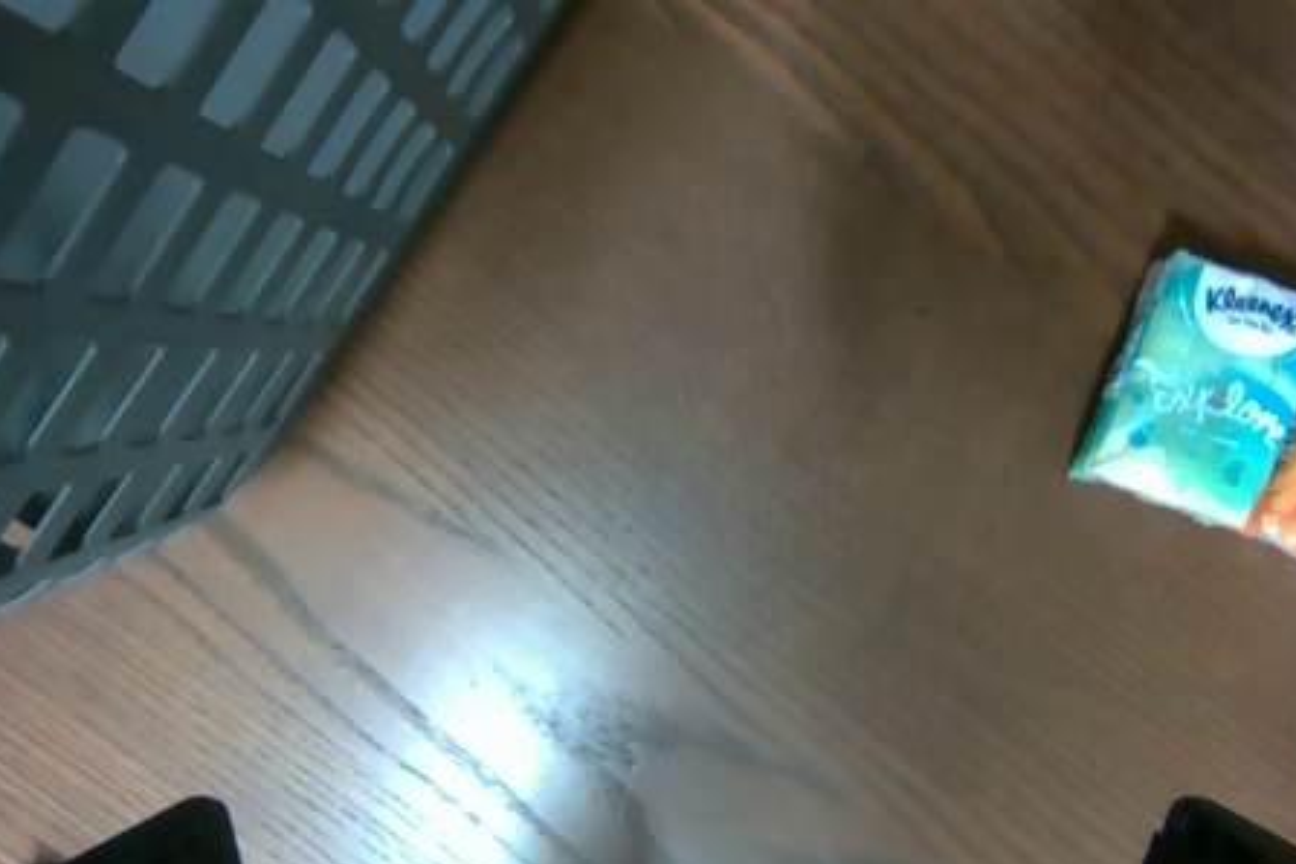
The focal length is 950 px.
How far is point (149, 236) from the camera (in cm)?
17.4
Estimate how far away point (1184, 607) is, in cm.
32.2
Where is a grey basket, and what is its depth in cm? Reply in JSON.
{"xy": [94, 192], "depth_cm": 15.2}
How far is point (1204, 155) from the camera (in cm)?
30.4
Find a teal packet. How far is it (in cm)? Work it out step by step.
Position in the image: (1230, 334)
Edges: (1164, 504), (1246, 274)
Apparent span = √((1246 - 1164)² + (504 - 274)²) = 244 px
Real span ≈ 7.3 cm
Distance = focal length · real span / apparent span = 950 · 7.3 / 244 = 28.4 cm
